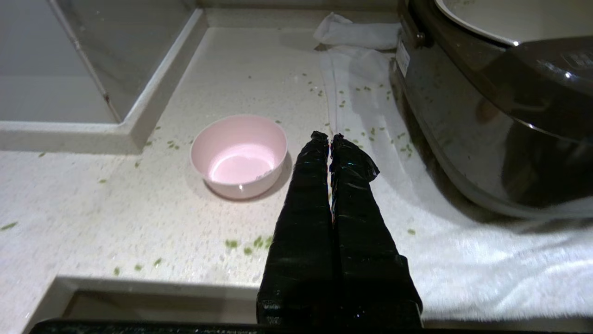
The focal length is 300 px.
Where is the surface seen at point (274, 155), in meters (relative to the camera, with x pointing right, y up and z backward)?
(-0.032, 0.020, -0.406)

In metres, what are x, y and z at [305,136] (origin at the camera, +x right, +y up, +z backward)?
(0.012, 0.048, -0.429)

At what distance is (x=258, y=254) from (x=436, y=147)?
22.6 centimetres

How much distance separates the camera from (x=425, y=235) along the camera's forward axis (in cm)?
32.0

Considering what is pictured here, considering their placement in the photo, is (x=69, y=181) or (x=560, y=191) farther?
(x=69, y=181)

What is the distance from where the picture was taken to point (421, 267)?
29.7 cm

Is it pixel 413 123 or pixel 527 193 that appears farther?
pixel 413 123

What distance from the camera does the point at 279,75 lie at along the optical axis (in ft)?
1.726

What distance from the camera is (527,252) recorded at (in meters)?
0.303

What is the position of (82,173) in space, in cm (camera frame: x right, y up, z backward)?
(-28.9, -0.5, -40.0)

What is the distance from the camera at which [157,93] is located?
1.549 feet

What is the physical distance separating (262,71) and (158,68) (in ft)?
0.589

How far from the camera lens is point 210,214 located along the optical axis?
357 mm

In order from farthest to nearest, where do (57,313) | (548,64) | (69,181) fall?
1. (69,181)
2. (57,313)
3. (548,64)

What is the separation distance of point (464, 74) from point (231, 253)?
0.285m

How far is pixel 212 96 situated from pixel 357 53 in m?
0.275

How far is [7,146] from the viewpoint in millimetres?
421

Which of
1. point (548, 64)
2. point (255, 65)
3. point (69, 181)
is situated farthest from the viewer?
point (255, 65)

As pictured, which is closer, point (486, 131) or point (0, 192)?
point (486, 131)

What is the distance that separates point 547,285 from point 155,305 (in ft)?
1.273

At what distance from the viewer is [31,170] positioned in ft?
1.324

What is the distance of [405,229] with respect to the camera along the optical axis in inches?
12.81

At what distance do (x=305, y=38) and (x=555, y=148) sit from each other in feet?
1.575
